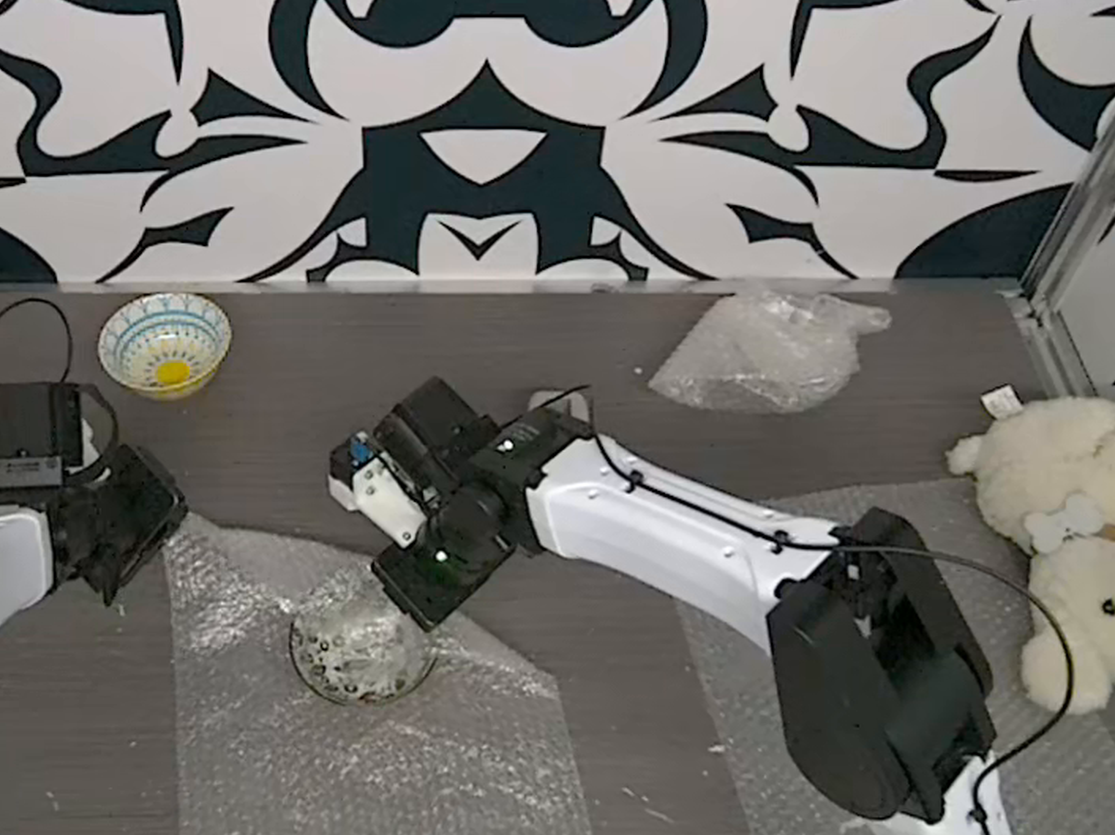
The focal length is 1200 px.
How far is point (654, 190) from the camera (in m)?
1.19
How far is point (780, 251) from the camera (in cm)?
124.6
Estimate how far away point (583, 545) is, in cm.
67.4
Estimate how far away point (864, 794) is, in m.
0.57
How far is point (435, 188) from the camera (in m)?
1.17
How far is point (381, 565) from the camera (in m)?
0.86
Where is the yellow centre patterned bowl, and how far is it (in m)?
(168, 344), 1.160 m
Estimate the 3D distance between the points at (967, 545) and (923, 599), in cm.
50.4
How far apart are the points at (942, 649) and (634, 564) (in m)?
0.16
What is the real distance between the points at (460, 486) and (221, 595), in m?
0.32
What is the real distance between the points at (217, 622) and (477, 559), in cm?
27.1
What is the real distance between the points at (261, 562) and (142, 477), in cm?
12.9
